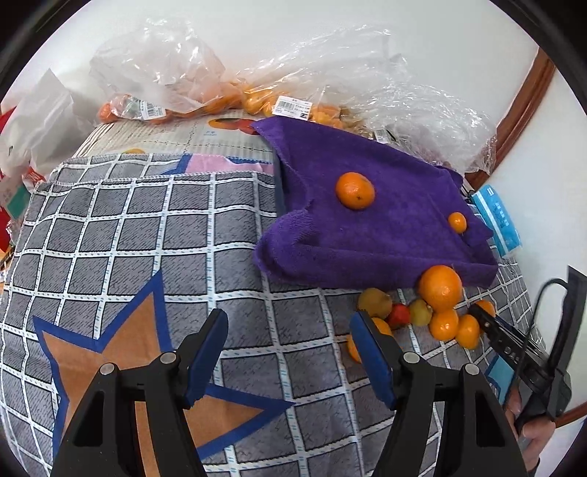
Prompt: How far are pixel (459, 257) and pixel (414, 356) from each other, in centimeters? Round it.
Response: About 26 cm apart.

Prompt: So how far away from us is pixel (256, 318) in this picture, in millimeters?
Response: Estimated at 145 mm.

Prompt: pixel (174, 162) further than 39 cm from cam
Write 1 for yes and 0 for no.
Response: 0

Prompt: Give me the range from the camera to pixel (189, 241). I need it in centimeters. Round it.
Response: Somewhere near 16 cm.

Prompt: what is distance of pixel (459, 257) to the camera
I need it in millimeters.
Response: Roughly 248 mm from the viewpoint.

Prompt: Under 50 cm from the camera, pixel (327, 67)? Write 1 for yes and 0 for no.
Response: 1

